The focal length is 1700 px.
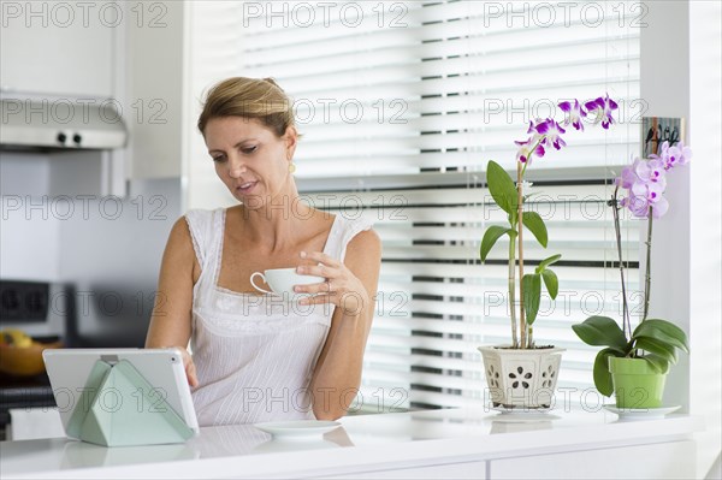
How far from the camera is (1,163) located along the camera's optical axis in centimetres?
631

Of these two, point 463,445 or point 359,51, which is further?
point 359,51

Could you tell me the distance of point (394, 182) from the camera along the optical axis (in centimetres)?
508

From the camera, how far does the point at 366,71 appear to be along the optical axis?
17.2 ft

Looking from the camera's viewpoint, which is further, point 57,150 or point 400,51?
point 57,150

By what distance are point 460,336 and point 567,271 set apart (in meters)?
0.58

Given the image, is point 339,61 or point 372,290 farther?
point 339,61

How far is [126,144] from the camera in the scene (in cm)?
591

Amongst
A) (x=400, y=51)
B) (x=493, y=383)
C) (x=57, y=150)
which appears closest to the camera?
(x=493, y=383)

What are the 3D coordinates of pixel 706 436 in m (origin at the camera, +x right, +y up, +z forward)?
(0.74, -0.42, 3.65)

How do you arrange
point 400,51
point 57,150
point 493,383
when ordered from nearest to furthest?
point 493,383, point 400,51, point 57,150

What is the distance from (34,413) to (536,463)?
2.68 meters

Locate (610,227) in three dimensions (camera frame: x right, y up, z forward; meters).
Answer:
(0.62, 0.03, 4.22)

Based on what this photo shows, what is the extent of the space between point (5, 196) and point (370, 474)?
3.82 metres

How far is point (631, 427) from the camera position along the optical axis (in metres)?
3.31

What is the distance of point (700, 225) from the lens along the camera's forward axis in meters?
3.62

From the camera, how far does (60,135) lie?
568 centimetres

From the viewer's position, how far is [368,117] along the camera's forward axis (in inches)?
206

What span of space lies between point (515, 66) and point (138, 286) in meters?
1.98

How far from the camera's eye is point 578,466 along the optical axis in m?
3.19

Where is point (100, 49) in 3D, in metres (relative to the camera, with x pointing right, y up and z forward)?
(-0.91, 0.66, 5.89)

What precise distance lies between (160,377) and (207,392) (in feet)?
2.88

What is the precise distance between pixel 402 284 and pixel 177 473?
2626 mm
